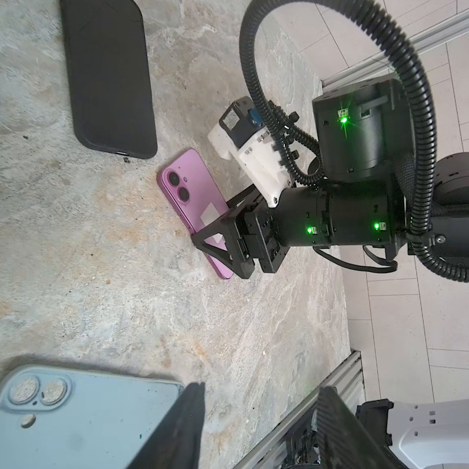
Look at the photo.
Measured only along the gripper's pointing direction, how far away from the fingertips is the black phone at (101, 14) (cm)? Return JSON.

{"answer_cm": 24.8}

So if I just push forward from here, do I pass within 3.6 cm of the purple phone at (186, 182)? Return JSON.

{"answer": false}

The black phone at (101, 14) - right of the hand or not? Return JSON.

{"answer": false}

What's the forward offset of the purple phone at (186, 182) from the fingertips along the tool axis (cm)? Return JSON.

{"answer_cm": 24.8}

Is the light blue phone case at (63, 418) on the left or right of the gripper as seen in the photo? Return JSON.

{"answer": "left"}

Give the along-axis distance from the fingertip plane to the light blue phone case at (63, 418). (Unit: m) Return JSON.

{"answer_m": 0.062}

